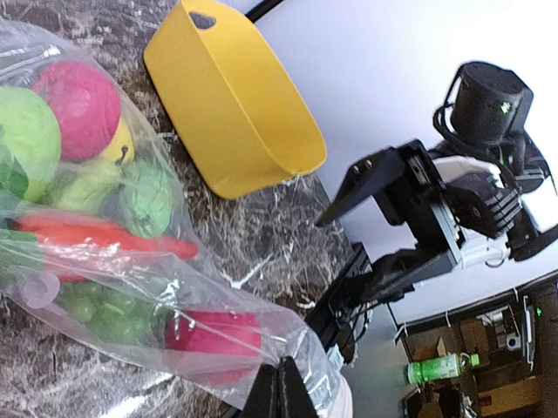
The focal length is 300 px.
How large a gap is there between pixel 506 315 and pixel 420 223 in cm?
68.0

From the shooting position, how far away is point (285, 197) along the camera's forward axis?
0.557m

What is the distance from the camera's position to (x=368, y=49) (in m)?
0.655

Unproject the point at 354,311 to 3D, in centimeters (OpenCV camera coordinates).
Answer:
(17.0, 20.8, 57.7)

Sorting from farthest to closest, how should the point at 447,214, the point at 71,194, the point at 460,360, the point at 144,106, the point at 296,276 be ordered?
the point at 460,360 → the point at 296,276 → the point at 144,106 → the point at 447,214 → the point at 71,194

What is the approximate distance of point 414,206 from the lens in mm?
225

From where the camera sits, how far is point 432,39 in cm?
57.3

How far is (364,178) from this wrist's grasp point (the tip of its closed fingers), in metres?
0.157

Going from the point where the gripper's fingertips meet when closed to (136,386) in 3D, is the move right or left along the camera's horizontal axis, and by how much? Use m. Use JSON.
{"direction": "left", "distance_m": 0.126}

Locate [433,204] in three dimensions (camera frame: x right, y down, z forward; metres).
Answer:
(0.129, -0.005, 0.214)

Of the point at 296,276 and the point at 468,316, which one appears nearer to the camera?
the point at 296,276

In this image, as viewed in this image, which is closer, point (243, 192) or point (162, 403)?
point (162, 403)

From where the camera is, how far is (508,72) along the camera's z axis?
0.189 meters

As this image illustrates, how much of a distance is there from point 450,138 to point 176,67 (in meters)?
0.327

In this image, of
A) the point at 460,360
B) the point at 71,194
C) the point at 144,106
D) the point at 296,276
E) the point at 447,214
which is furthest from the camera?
the point at 460,360

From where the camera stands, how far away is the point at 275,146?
20.79 inches

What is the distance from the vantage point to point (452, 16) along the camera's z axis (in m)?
0.532

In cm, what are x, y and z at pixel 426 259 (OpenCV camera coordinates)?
(12.5, 4.0, 21.8)

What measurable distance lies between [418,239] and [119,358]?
28.0 centimetres

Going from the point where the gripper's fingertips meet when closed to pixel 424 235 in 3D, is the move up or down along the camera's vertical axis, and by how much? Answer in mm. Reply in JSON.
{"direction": "up", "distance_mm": 33}

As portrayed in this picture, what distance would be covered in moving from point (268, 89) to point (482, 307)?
29.40 inches

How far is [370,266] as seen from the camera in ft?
2.528

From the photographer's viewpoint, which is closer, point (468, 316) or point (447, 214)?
point (447, 214)

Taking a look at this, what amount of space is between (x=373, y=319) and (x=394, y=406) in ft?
0.806

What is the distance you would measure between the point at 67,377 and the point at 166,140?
301 mm

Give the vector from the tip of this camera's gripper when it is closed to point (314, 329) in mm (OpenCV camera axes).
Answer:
(68, 144, 374)

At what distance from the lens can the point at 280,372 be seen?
0.266 feet
